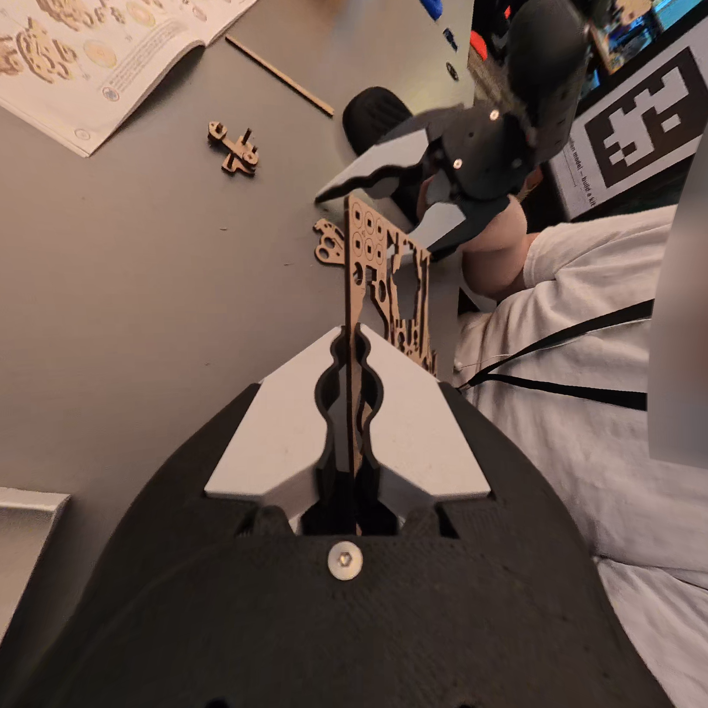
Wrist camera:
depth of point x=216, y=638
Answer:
Depth: 1.7 inches.
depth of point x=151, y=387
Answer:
Depth: 6.5 inches.
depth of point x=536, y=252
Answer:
Depth: 16.3 inches.
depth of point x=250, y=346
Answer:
Depth: 8.0 inches.
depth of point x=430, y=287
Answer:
Depth: 13.6 inches.
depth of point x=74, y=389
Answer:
Depth: 5.7 inches.
